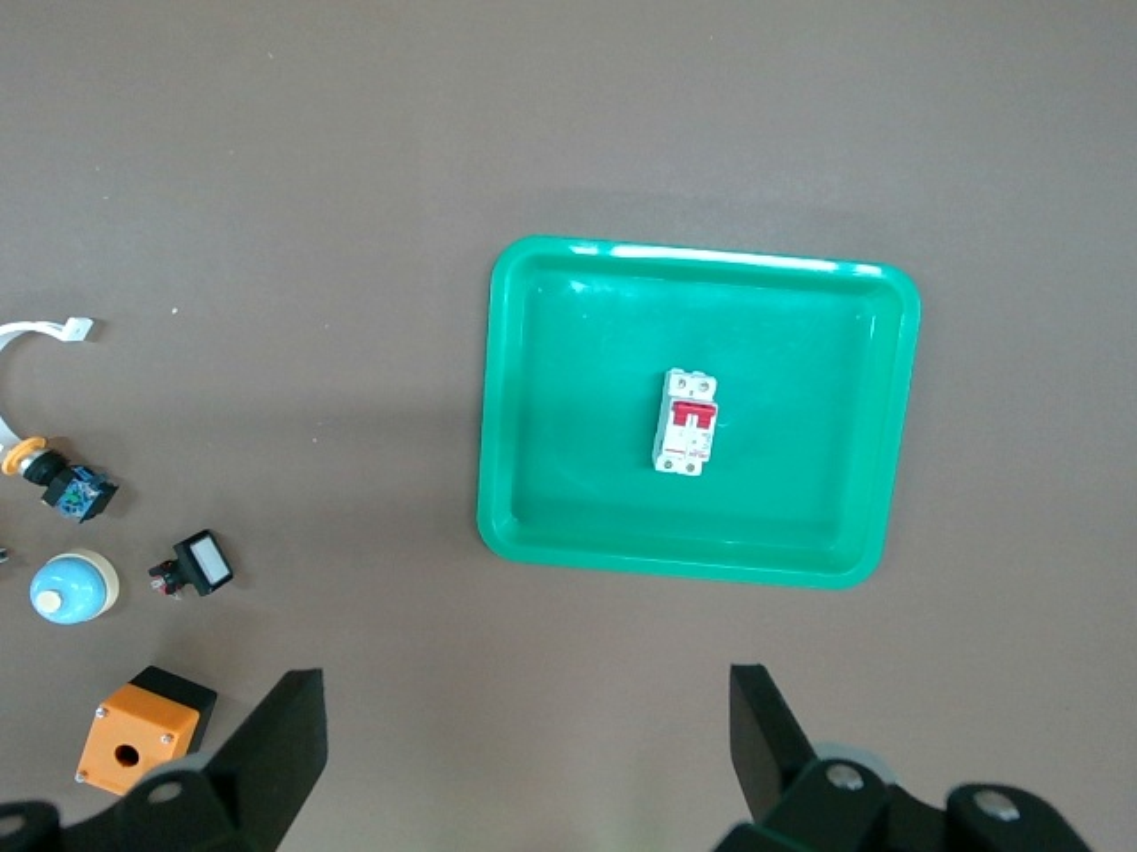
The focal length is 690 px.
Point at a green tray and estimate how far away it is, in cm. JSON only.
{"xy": [807, 341], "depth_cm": 55.5}
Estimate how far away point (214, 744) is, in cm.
63.8
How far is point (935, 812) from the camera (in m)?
0.10
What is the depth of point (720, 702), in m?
0.61
